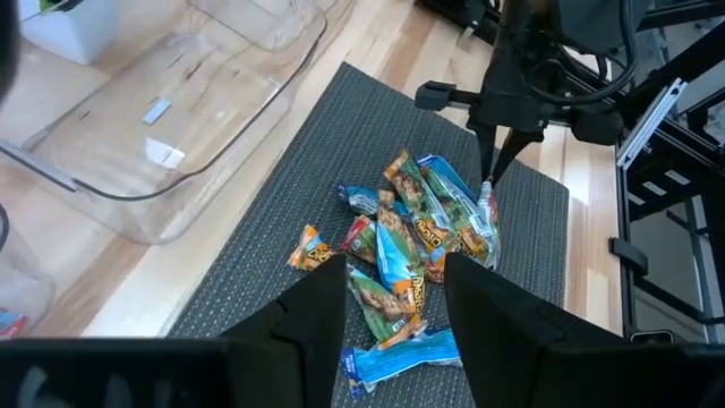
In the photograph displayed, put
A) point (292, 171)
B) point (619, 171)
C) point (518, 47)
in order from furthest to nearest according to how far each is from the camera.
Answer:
point (619, 171), point (292, 171), point (518, 47)

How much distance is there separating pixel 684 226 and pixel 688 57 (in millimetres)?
2050

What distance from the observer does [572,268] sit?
45.5 centimetres

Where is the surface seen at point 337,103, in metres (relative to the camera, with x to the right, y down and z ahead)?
(-0.034, -0.125, 0.441)

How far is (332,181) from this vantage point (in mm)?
388

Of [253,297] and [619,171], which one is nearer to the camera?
[253,297]

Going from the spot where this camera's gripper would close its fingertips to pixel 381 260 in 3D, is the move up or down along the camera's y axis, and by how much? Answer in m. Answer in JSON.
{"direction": "down", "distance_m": 0.028}

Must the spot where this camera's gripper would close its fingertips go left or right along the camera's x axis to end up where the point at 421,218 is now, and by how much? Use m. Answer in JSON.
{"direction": "right", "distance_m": 0.045}

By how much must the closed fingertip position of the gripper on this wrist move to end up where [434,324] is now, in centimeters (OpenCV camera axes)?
(5.7, 9.5, 24.8)

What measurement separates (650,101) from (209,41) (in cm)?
68.3

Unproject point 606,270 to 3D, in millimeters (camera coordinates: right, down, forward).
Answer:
(315, 81, 475)

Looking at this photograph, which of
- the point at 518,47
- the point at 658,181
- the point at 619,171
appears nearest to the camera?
the point at 518,47

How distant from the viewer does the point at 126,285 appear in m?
0.28

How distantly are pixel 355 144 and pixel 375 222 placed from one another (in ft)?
0.38

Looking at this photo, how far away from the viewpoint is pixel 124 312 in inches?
10.72

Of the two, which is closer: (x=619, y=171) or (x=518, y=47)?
(x=518, y=47)

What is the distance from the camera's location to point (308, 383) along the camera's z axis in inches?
2.47

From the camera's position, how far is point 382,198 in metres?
0.35

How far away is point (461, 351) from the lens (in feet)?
0.30

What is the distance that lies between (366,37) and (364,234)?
1.036 ft

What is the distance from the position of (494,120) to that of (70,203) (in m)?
0.37

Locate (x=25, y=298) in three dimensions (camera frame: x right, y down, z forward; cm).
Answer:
(-23.9, 6.4, 25.5)

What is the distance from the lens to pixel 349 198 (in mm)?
359

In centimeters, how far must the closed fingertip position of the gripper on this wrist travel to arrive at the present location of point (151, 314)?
25.0

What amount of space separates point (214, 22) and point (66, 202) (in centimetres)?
26.6

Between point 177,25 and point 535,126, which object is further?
point 177,25

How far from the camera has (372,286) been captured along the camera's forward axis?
1.034 feet
